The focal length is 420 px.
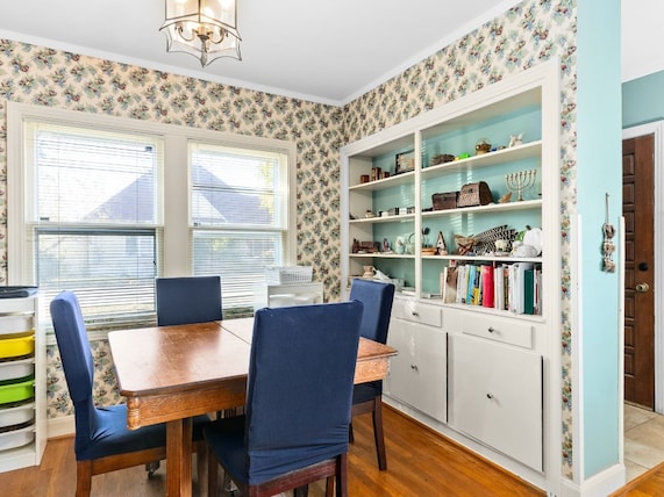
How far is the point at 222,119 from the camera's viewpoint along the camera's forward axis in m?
3.61

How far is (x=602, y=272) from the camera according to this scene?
2183mm

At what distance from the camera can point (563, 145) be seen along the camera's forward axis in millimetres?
2144

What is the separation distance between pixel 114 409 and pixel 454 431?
6.66ft

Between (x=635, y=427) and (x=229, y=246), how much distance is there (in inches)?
134

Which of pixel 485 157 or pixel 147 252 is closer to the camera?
pixel 485 157

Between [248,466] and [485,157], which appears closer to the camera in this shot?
[248,466]

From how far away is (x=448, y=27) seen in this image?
9.00 ft

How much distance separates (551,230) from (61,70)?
3.40 m

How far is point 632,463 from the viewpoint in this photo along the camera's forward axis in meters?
2.46

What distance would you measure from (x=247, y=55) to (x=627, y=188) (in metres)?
3.19

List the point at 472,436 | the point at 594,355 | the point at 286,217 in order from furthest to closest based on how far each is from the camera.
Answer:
the point at 286,217 → the point at 472,436 → the point at 594,355

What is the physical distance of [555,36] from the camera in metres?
2.17

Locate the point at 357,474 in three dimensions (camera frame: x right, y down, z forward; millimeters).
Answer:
(148, 1292, 2401)

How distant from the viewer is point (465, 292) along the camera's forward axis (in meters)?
2.72

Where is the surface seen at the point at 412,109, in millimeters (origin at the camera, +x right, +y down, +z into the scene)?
(620, -1070, 3222)

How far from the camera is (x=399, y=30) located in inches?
110

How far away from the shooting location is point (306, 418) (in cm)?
160

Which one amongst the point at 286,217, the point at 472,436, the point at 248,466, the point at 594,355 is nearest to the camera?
the point at 248,466

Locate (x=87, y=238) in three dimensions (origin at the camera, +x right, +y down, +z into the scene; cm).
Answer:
(-180, -7, 317)

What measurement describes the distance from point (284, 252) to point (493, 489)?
96.9 inches

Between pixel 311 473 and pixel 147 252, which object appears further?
pixel 147 252

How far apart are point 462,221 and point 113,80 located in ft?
9.24
